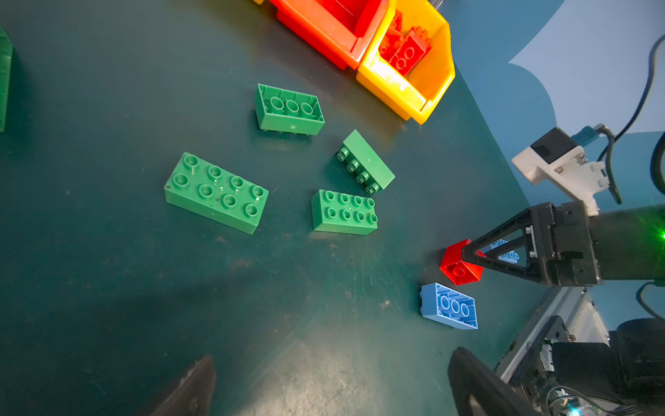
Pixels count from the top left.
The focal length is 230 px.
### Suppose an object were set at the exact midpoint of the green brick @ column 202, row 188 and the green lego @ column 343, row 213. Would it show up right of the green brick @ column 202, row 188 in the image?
yes

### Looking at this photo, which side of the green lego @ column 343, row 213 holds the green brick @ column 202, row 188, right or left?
left

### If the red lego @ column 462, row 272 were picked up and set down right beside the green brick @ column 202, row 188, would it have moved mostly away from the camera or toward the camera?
toward the camera

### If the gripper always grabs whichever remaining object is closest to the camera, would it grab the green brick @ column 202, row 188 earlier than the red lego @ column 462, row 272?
yes

